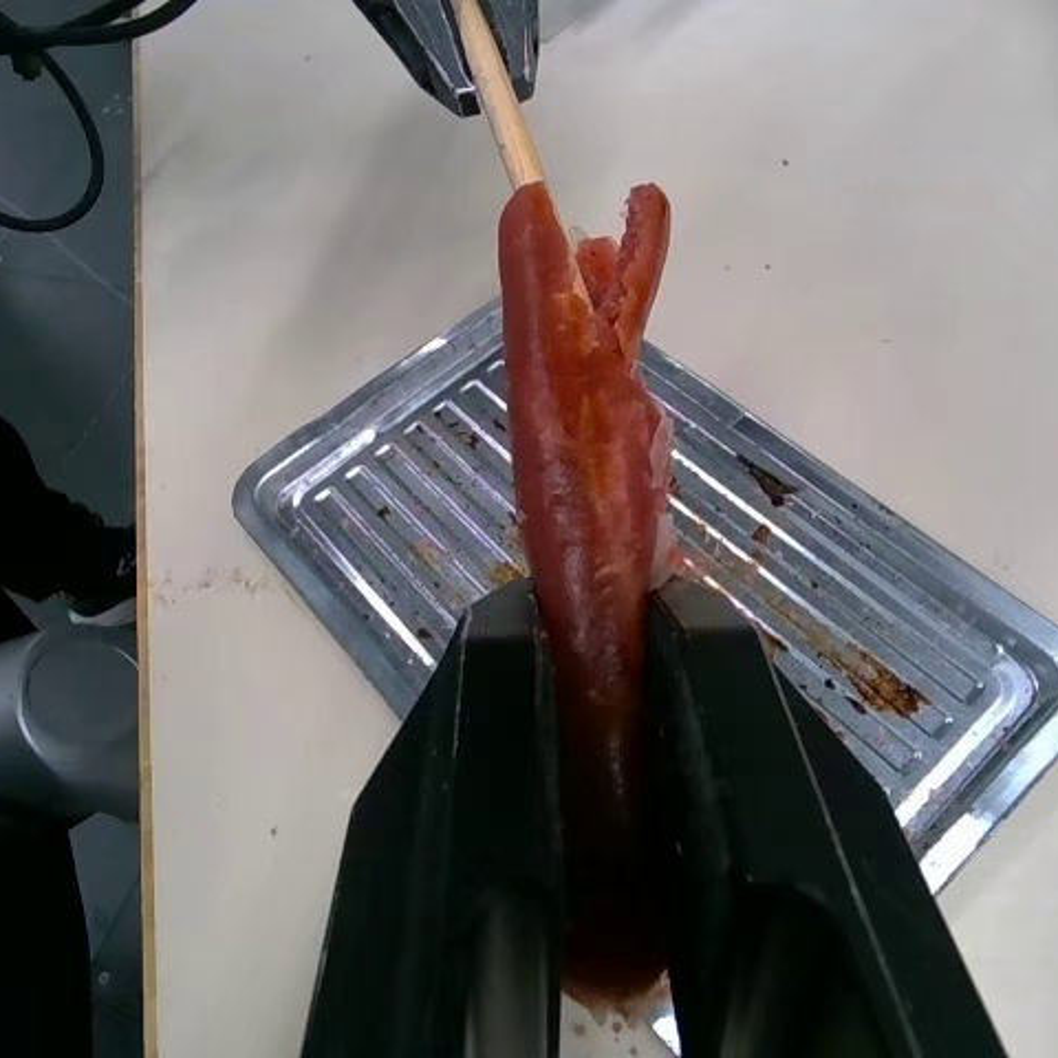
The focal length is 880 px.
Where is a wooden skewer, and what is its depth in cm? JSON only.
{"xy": [512, 137], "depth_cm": 12.4}
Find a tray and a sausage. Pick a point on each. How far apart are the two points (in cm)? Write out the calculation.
Tray: at (380, 512), depth ≈ 27.0 cm
Sausage: at (591, 439), depth ≈ 9.0 cm
Gap in the image plane ≈ 5.6 cm
Depth gap = 27.0 − 9.0 = 18.0 cm
Total distance = √(gap in the image plane² + depth gap²) = √(5.6² + 18.0²) = 18.9 cm
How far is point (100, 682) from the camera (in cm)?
40.2
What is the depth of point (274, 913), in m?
0.217
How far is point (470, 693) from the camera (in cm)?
7.1
